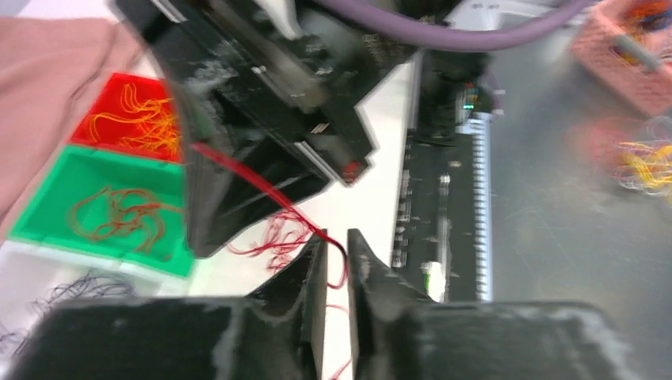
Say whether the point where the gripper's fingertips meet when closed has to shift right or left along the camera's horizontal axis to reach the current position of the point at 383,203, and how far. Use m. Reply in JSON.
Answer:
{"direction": "right", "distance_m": 0.063}

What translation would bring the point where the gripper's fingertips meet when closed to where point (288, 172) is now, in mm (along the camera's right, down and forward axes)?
(-22, -27, 1)

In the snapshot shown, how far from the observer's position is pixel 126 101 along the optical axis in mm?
469

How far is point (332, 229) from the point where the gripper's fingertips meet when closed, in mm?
321

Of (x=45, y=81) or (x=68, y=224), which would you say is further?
(x=45, y=81)

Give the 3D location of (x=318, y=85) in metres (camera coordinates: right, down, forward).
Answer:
(-0.006, -0.028, 0.090)

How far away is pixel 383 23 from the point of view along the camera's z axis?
105mm

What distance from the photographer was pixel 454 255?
462 mm

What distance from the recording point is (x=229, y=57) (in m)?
0.09

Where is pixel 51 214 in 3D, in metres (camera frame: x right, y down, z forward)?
(-0.337, 0.028, 0.394)

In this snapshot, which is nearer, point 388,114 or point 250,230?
point 250,230

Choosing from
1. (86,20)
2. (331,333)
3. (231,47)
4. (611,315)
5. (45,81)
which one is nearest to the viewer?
(231,47)

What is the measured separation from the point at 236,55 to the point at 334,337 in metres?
0.39

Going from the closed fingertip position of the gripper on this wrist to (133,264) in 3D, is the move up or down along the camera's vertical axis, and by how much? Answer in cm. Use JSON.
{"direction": "down", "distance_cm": 5.9}

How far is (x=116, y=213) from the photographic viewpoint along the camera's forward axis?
17.66 inches

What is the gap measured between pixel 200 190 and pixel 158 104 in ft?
1.38

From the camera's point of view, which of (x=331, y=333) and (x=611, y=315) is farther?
(x=611, y=315)

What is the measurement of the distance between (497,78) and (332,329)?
0.51 m

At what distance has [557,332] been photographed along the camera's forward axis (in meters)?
0.03

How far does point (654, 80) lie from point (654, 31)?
7.69 inches

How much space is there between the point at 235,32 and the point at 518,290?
47.8 cm

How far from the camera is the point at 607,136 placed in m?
0.57

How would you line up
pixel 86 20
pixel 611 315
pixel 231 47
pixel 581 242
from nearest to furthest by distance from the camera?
pixel 231 47, pixel 611 315, pixel 581 242, pixel 86 20

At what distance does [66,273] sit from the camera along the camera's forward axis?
40.6cm

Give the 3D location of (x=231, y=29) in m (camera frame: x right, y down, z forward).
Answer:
(-0.027, -0.040, 0.084)

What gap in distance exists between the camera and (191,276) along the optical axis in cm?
42.7

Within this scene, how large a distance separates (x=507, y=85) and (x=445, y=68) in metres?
0.19
